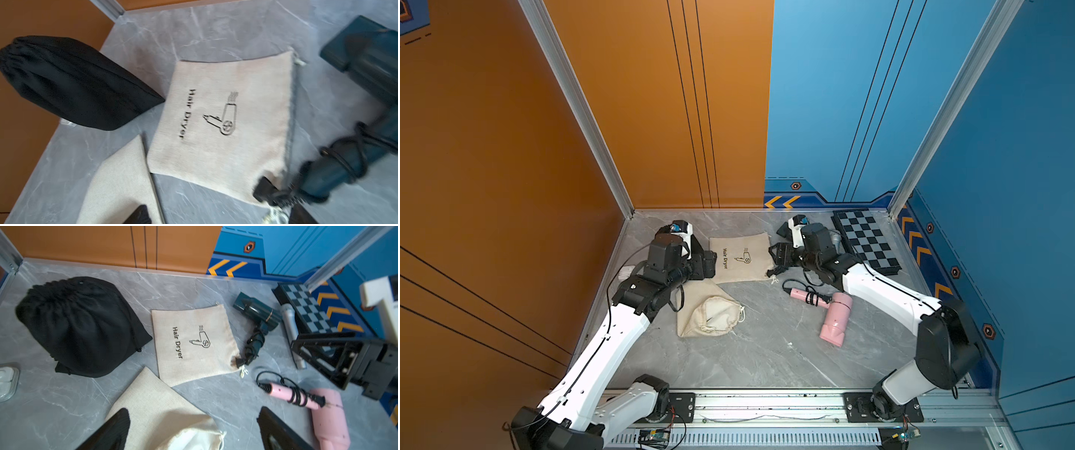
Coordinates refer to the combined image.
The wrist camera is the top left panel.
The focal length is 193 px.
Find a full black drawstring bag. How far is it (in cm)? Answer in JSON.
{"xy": [74, 82], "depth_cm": 29.1}
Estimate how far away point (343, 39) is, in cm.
24.8
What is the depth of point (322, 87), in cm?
27.9
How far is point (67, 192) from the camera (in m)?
0.416
